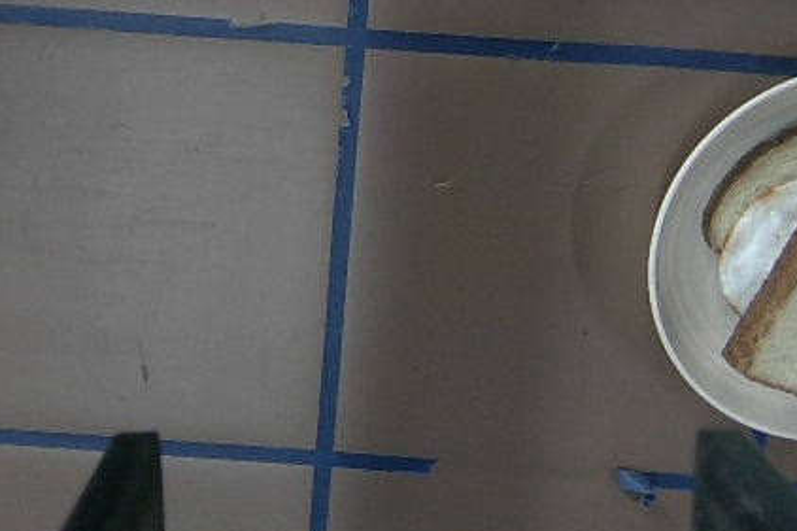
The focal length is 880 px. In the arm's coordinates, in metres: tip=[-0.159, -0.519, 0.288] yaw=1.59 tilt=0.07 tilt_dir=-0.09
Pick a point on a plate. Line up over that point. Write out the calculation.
Plate: pixel (682, 250)
Spot straight below the gripper: (384, 146)
Offset right in the image ≈ 0.154 m
Offset up in the image ≈ -0.056 m
Image right, in the arm's axes = (cos(yaw), sin(yaw)) = (cos(1.59), sin(1.59)) = (-0.019, 1.000)
Image up, in the arm's axes = (-sin(yaw), cos(yaw)) = (-1.000, -0.019)
Move = offset right · image right + offset up · image up = 0.154 · (-0.019, 1.000) + (-0.056) · (-1.000, -0.019) = (0.053, 0.155) m
New position = tip + move = (-0.159, -0.519) + (0.053, 0.155) = (-0.106, -0.364) m
Length of the move = √(0.053² + 0.155²) = 0.164 m
Lined up before moving (within 0.02 m)? 0.164 ≥ 0.02, so no
